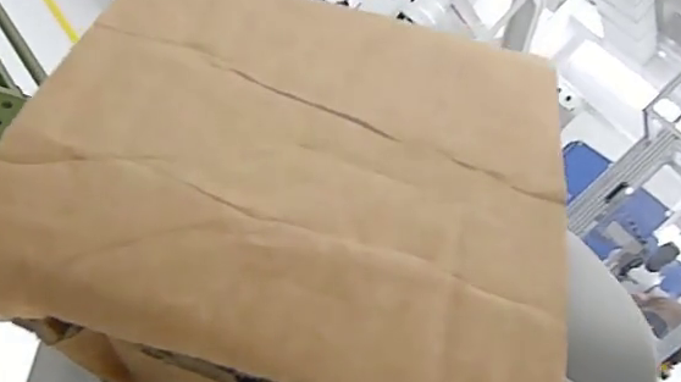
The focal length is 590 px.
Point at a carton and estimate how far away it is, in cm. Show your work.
Position in the image: (292, 248)
Edge pixels: (13, 123), (565, 343)
Size in the image = sqrt((565 - 13)**2 + (343 - 123)**2) = 594 px
Real size ~ 8.2 cm
Distance = focal length * real size / size in the image = 590 * 8.2 / 594 = 8.1 cm
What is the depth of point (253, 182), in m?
0.083
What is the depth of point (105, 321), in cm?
7.3
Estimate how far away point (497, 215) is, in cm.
8.4
